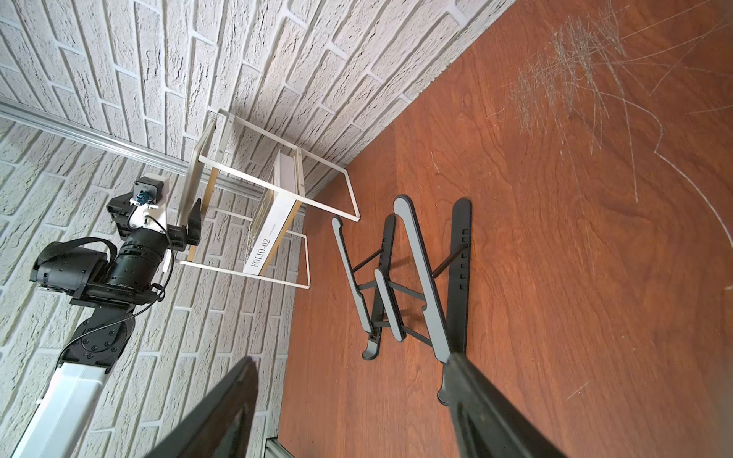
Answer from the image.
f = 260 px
Seen from the camera, the folding stand at (x=446, y=333) lies at a depth of 32cm.
To bring the tool in line with the folding stand at (x=446, y=333), nudge it right.
